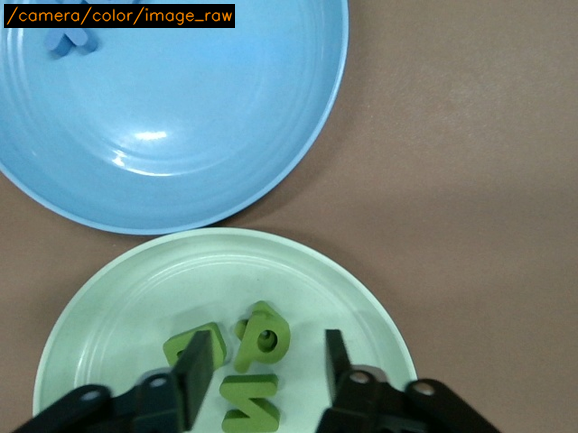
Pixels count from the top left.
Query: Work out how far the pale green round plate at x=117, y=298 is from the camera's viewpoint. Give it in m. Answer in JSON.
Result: {"result_m": 0.190}
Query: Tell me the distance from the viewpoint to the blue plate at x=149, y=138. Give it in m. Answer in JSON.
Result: {"result_m": 0.198}
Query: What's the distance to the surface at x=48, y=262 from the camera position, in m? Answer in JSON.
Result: {"result_m": 0.207}
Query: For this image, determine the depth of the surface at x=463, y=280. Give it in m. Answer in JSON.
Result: {"result_m": 0.198}
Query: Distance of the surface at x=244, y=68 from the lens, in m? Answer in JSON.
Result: {"result_m": 0.193}
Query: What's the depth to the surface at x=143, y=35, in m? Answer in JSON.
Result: {"result_m": 0.195}
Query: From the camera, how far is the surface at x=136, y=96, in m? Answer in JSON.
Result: {"result_m": 0.197}
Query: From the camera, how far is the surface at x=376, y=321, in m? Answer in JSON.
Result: {"result_m": 0.180}
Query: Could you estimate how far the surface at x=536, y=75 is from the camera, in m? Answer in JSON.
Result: {"result_m": 0.190}
